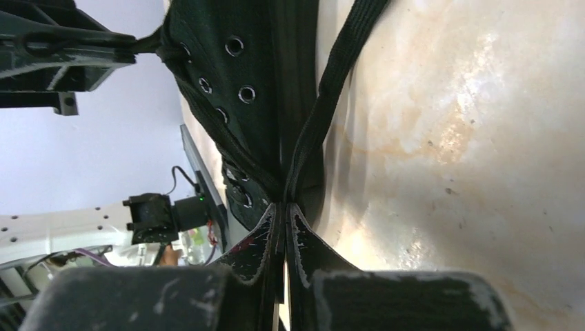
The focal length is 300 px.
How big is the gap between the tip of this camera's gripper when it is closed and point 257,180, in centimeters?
2.0

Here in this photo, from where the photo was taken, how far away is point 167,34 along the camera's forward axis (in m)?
0.14

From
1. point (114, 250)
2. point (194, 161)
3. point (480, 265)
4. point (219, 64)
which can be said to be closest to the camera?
point (480, 265)

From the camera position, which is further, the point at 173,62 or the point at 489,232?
the point at 173,62

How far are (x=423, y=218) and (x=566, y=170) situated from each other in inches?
1.90

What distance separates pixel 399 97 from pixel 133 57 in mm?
142

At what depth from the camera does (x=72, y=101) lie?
21.7 centimetres

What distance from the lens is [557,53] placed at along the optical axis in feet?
0.21

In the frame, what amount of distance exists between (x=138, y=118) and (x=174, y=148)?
127mm

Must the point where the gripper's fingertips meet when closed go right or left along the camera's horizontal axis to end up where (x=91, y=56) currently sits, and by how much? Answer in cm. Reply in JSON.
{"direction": "left", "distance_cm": 10.1}

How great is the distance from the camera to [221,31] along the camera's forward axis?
124mm

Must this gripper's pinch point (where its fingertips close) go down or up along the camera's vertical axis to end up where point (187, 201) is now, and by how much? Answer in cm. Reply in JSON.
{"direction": "down", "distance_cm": 4.5}

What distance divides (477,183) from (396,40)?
0.06 metres

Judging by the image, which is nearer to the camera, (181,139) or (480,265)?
(480,265)

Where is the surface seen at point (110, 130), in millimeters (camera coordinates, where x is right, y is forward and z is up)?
(-451, 733, 91)

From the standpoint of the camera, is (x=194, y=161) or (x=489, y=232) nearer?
(x=489, y=232)

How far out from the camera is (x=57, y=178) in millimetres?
733

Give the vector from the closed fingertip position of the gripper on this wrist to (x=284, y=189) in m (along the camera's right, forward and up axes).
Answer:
(0.000, 0.001, 0.010)

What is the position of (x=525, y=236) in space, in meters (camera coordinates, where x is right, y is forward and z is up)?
(0.063, 0.079, -0.018)

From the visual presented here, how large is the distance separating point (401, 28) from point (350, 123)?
0.155 ft

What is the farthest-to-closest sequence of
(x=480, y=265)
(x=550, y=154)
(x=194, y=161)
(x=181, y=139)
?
(x=181, y=139)
(x=194, y=161)
(x=480, y=265)
(x=550, y=154)

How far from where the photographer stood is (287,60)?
0.443ft

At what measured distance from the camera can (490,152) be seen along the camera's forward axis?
0.271 feet

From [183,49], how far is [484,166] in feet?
0.43

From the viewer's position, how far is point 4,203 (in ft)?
2.32

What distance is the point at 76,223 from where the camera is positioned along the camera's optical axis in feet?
1.51

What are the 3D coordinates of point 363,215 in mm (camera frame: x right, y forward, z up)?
(34, 144, -23)
